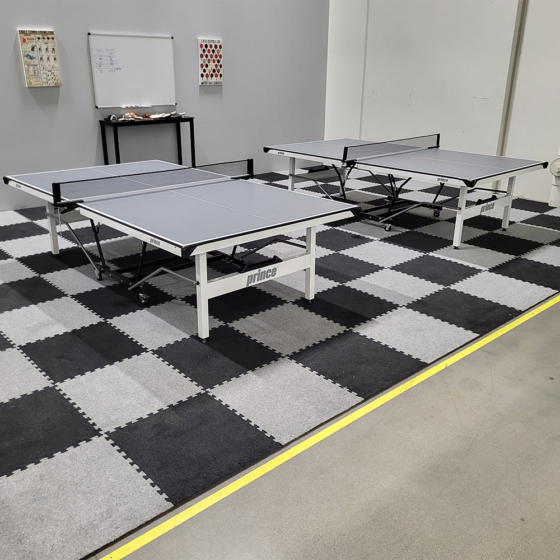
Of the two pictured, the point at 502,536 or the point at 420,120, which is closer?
the point at 502,536

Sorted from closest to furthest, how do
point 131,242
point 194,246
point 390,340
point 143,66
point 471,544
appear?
1. point 471,544
2. point 194,246
3. point 390,340
4. point 131,242
5. point 143,66

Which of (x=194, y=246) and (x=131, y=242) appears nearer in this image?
(x=194, y=246)

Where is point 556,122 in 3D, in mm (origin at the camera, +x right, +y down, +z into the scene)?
(3535, -2017, 7152)

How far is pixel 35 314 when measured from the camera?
4.14 metres

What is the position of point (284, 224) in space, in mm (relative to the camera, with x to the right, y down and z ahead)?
(27, -357, 3578)

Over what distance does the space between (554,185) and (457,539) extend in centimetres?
605

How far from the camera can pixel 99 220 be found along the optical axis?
384cm

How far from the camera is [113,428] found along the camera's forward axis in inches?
113

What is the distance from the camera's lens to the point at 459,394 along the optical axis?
3.22m

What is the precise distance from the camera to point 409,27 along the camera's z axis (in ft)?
27.7

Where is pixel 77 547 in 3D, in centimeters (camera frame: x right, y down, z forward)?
(-79, 104, 217)

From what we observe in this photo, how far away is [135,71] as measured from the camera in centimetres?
731

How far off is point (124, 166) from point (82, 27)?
2.36 meters

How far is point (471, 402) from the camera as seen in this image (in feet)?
10.3

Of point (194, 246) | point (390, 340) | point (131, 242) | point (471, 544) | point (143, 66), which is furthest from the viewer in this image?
point (143, 66)

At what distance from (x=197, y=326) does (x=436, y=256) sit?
8.70 feet

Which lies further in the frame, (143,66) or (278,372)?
(143,66)

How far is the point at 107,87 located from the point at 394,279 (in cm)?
462

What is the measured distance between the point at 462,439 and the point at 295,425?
0.85m

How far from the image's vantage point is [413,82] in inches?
338

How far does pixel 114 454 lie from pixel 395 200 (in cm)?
477

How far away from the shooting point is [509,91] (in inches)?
296
